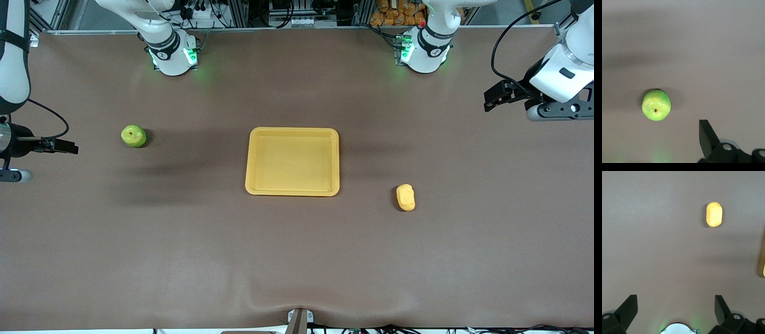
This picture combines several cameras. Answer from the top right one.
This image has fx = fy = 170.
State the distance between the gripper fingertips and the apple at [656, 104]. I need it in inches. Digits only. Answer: 11.5
